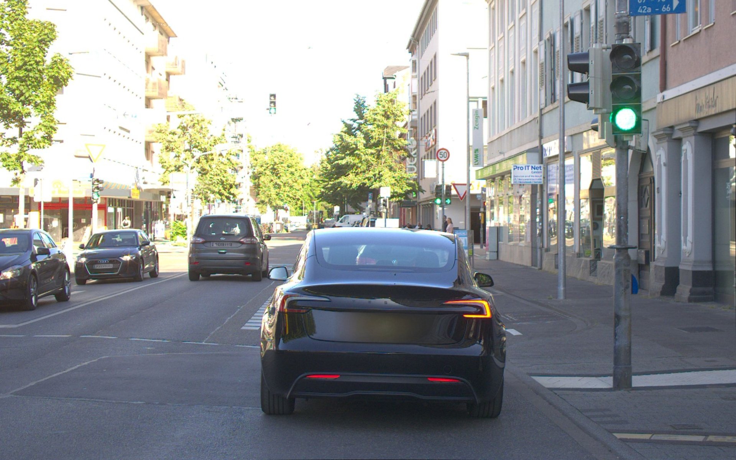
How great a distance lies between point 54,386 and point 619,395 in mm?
5171

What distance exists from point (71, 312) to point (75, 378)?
1016 cm

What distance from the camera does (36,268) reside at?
22651 millimetres

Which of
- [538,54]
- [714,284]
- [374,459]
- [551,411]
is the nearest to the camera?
[374,459]

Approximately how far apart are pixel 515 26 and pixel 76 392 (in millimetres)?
41939

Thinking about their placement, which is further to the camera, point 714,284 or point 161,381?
point 714,284

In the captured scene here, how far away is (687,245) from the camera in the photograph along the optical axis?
993 inches

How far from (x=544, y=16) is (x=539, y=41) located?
1.33 m

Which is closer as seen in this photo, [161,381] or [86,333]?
[161,381]

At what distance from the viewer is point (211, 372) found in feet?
43.2

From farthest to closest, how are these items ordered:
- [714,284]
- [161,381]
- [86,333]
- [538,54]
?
[538,54] > [714,284] > [86,333] > [161,381]

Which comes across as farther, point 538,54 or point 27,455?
point 538,54

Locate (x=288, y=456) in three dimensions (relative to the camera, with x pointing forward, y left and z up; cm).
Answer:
(864, 51, -151)

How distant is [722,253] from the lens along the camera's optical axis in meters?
23.4

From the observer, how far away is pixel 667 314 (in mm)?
21064

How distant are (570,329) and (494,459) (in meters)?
10.8

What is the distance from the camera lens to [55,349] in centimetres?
1569

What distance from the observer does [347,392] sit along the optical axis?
890cm

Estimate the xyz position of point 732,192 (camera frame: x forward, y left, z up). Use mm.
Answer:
(23443, -6552, 582)

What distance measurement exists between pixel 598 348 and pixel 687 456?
7.25 m

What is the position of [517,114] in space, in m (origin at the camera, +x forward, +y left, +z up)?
(49.87, -5.77, 4.20)

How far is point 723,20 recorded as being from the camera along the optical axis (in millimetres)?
22861

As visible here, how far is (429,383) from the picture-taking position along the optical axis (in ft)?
29.0
